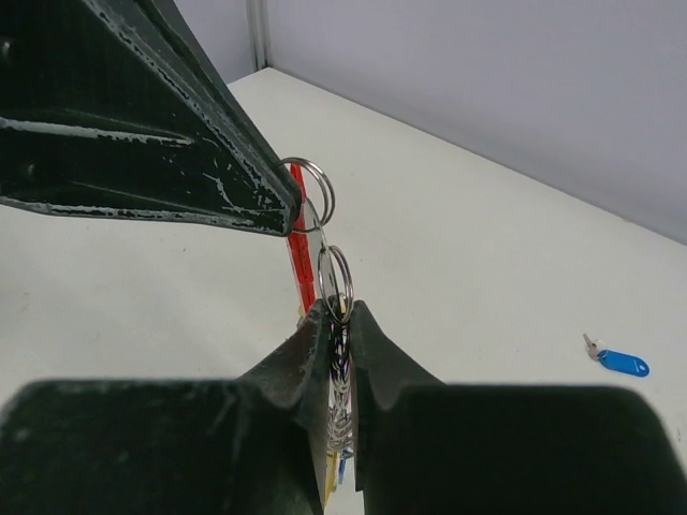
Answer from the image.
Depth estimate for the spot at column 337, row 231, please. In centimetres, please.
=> about 52.8 centimetres
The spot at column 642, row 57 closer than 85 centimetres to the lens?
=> yes
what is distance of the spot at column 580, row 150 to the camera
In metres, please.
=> about 0.588 metres
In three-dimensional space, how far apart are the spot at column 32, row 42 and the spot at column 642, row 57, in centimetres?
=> about 60.7 centimetres
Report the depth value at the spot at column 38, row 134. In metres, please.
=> about 0.111 metres
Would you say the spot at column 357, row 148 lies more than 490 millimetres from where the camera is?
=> yes
